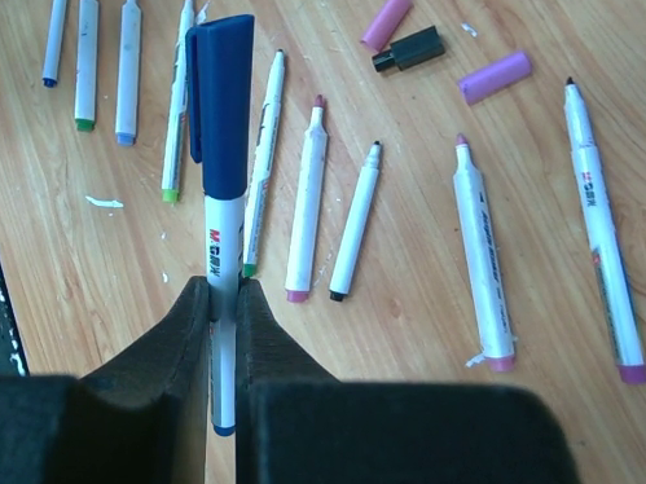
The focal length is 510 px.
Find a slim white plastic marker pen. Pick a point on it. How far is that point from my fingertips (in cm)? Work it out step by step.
Where the fingertips would meet: at (226, 292), depth ~ 14.9 cm
Slim white plastic marker pen: at (469, 189), depth ~ 23.5 cm
Forward = object depth - fingertip depth = 23.5 - 14.9 = 8.6 cm
Right of the fingertips ~ 11.0 cm
Down from the fingertips ~ -3.6 cm
Distance = sqrt(forward**2 + right**2 + down**2) = sqrt(8.6**2 + 11.0**2 + (-3.6)**2) = 14.4 cm
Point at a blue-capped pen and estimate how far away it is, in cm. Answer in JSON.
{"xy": [219, 47], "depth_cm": 10.0}
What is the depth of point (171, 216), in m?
0.318
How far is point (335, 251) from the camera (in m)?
0.271
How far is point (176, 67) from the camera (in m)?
0.313
